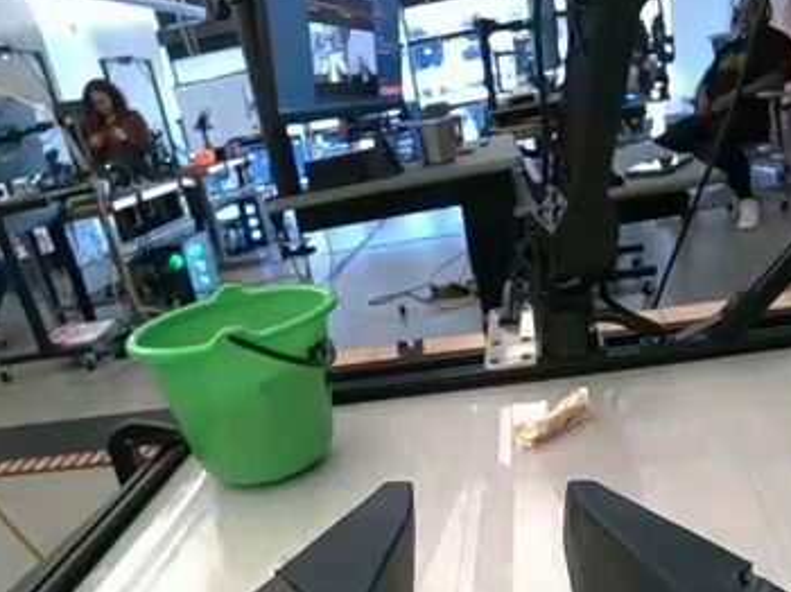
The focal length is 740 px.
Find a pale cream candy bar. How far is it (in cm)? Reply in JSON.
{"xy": [536, 432], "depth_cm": 57.9}
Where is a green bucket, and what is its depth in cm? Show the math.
Pixel: (233, 349)
Edge pixels: (161, 385), (326, 385)
Size in the image = 326 − 161 = 165 px
Physical size ≈ 12.3 cm
Depth = focal length × physical size ÷ size in the image = 740 × 12.3 ÷ 165 = 55.2 cm
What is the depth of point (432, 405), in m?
0.688
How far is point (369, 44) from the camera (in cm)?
145.1
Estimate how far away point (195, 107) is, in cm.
471.0
